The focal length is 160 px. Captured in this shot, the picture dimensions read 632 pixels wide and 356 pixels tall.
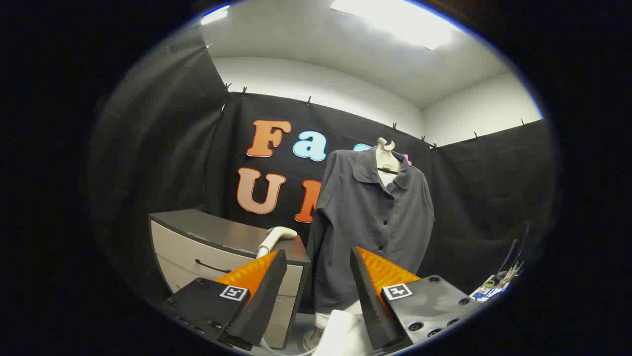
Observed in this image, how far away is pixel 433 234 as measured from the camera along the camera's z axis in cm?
122.5

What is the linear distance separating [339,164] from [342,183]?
0.077 metres

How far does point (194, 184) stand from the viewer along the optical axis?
0.879 metres

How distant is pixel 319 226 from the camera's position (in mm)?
485

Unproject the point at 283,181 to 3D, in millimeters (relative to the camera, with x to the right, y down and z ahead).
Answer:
(-257, -23, 1121)

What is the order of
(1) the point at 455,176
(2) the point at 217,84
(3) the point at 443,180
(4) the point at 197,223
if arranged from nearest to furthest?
(4) the point at 197,223, (2) the point at 217,84, (1) the point at 455,176, (3) the point at 443,180

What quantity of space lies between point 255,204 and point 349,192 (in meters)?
0.793

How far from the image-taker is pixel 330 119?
127.7cm

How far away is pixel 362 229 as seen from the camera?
498mm

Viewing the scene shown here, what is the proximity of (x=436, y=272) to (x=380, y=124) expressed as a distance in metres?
1.752

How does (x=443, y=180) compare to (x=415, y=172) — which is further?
(x=443, y=180)

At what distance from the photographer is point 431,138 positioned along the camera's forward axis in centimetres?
193.5

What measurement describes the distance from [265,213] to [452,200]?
5.426ft

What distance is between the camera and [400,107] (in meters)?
1.881

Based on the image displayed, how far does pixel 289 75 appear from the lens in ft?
4.547

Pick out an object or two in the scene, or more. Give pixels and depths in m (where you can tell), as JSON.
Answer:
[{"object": "grey drawer cabinet", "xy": [217, 247], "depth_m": 0.368}, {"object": "dark grey button-up shirt", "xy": [373, 222], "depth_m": 0.506}, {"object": "dark handle", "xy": [212, 267], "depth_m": 0.347}, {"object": "white hanger stand", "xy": [386, 154]}, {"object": "white garment steamer", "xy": [274, 238], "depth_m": 0.502}]

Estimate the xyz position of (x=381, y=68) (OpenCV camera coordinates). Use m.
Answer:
(0.876, -1.876, 1.582)

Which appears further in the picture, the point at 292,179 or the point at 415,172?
the point at 292,179
